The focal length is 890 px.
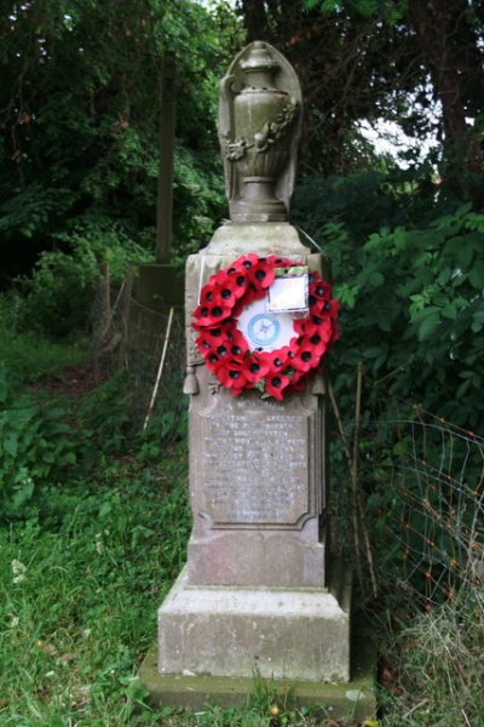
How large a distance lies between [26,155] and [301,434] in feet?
48.8

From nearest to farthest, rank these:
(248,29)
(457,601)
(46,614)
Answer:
(457,601), (46,614), (248,29)

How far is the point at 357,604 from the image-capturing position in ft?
12.9

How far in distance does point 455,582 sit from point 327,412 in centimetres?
102

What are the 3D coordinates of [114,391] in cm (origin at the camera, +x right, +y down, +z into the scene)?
(-117, 26, 820)

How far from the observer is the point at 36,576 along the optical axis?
4.33 metres

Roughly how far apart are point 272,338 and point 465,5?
4.94 metres

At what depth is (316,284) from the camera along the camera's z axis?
11.4 ft

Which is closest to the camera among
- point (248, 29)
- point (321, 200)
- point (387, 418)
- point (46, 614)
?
point (46, 614)

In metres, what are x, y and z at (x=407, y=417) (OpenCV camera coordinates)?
(0.93, 0.30, 5.01)

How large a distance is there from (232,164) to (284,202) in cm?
27

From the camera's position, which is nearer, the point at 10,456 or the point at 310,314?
the point at 310,314

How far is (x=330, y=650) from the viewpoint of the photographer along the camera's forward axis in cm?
338

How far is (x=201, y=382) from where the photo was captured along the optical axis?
11.6 ft

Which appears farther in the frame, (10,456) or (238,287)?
(10,456)

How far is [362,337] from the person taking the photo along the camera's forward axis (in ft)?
17.1

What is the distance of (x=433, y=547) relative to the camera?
12.1 feet

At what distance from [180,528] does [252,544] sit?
1.60 m

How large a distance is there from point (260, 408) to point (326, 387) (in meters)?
0.28

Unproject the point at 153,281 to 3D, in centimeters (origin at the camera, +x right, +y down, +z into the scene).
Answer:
(-109, -100, 1088)

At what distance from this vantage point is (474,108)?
7449 mm

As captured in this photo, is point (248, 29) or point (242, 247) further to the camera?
point (248, 29)

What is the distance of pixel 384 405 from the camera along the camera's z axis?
212 inches
